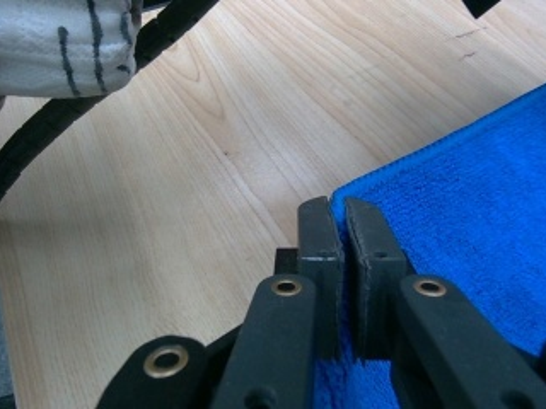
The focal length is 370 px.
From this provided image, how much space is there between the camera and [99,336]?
15.4 centimetres

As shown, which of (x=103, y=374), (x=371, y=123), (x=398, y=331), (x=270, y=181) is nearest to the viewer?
(x=398, y=331)

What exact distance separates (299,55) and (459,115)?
0.113m

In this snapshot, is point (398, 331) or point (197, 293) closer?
point (398, 331)

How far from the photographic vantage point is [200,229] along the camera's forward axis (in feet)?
0.591

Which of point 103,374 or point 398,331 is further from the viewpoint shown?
point 103,374

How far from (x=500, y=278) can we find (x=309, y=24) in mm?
224

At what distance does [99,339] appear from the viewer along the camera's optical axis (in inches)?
6.04

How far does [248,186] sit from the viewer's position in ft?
0.633

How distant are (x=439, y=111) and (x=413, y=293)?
7.24 inches

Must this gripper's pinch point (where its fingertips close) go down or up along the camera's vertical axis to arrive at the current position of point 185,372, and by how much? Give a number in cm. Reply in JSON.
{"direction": "down", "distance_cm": 1.8}

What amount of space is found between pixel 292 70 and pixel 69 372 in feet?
0.666

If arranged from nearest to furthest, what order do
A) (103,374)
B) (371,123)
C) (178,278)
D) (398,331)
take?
1. (398,331)
2. (103,374)
3. (178,278)
4. (371,123)

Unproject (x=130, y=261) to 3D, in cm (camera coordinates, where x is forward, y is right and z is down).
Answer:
(17.3, -6.4, 2.6)

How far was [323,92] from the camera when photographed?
23.1cm

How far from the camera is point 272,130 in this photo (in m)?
0.215

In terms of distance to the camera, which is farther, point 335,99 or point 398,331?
point 335,99

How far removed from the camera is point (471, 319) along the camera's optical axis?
0.189 ft

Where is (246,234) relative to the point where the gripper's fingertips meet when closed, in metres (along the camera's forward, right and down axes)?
(0.066, -0.030, 0.008)

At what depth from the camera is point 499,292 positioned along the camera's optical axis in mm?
132

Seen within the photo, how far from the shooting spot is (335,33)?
10.59 inches

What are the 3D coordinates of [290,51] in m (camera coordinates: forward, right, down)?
(0.258, 0.013, -0.106)

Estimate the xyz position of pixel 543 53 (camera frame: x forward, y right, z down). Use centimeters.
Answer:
(24.5, 19.1, -10.7)

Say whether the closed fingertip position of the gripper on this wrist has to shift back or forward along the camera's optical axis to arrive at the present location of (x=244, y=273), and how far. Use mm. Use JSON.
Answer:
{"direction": "forward", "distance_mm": 54}

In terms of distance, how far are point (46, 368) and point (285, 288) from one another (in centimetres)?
12.7

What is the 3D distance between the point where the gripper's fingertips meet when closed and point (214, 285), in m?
0.074

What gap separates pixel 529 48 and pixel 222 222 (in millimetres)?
248
